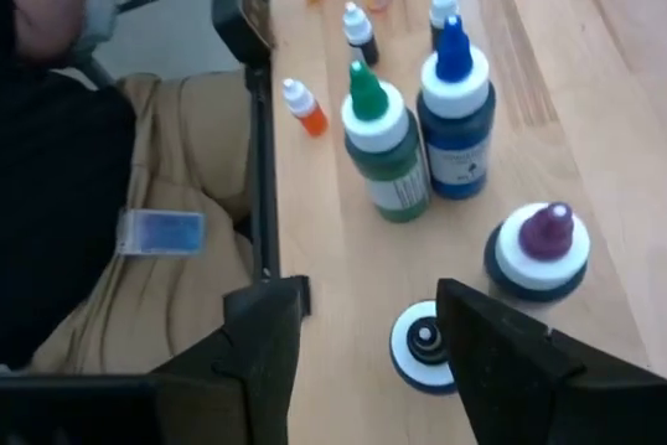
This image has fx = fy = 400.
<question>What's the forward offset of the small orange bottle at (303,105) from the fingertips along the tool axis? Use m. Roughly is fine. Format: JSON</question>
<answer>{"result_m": 0.18}</answer>
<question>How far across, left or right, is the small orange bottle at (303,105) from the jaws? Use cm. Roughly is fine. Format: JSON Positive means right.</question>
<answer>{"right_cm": -3}</answer>
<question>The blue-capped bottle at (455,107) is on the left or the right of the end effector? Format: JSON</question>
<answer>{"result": "right"}</answer>
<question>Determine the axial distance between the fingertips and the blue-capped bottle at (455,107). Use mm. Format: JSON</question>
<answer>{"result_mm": 77}</answer>
